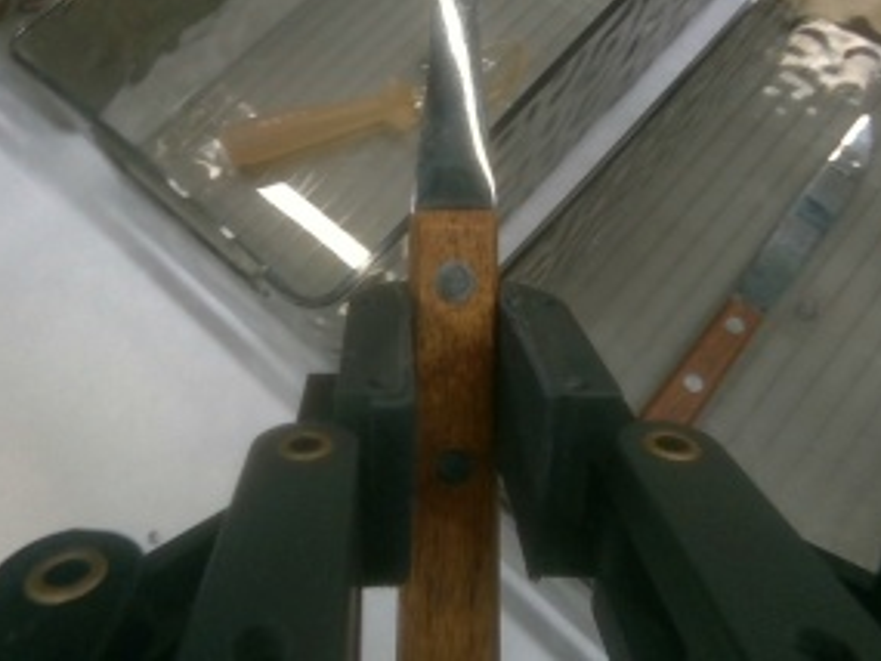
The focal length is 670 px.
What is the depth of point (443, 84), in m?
0.091
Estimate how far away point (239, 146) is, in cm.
27.6
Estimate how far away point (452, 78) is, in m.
0.090
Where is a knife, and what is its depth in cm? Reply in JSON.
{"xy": [761, 298], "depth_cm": 24.3}
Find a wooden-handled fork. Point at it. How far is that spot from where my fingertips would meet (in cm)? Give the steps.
Where the fingertips would meet: at (444, 329), depth ≈ 11.2 cm
Wooden-handled fork: at (449, 325), depth ≈ 8.6 cm
Ahead = object depth − fingertip depth = 8.6 − 11.2 = -2.6 cm
Right of the fingertips ≈ -0.1 cm
Down from the fingertips ≈ -0.2 cm
Total distance = √(ahead² + right² + down²) = √((-2.6)² + (-0.1)² + (-0.2)²) = 2.6 cm
